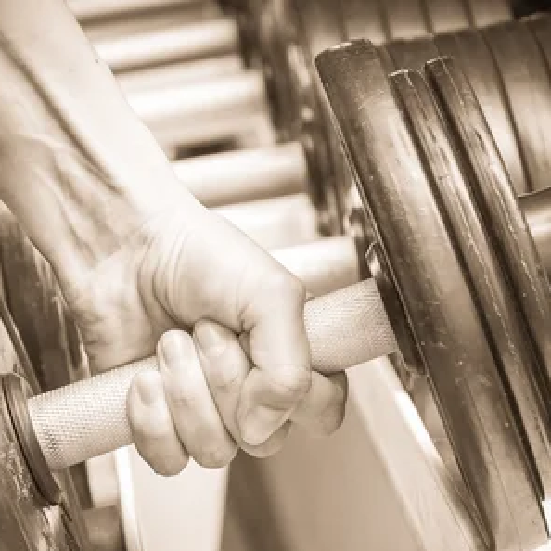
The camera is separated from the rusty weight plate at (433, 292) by 49 cm.
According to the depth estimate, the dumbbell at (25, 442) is 55 cm from the camera.
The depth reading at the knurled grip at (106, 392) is 56 cm.
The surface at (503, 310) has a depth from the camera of 49 cm.
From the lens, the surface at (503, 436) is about 51 cm away.
